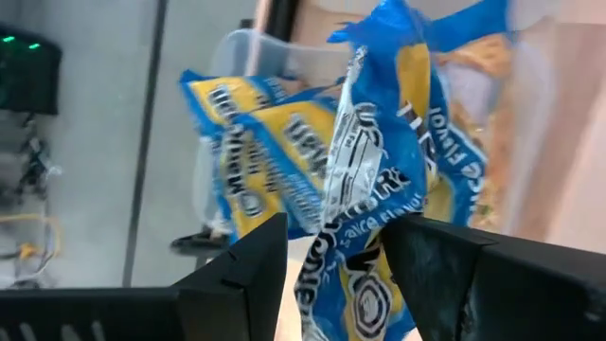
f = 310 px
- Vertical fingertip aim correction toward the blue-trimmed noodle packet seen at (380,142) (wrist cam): up
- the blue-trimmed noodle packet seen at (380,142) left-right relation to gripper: right
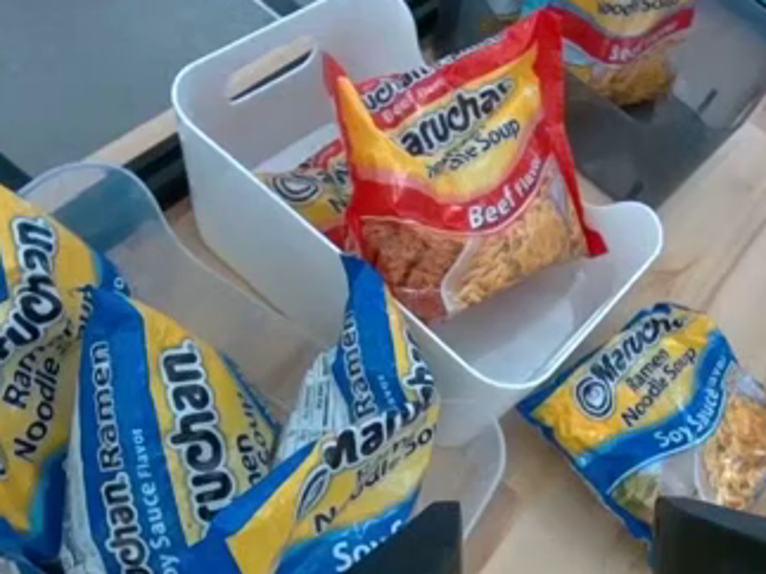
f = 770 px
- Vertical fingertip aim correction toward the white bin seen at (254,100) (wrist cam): up
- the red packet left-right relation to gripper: left
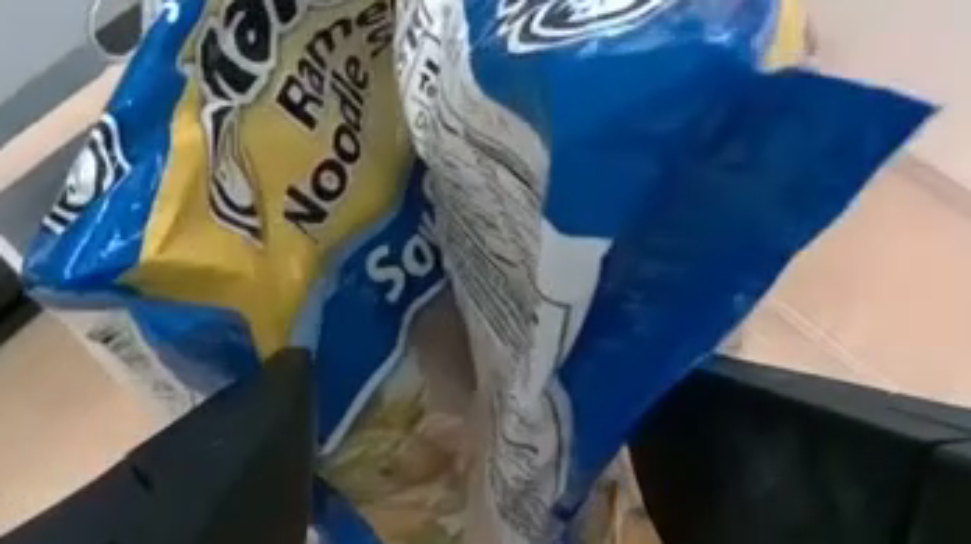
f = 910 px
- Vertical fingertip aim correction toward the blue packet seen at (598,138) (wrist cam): up
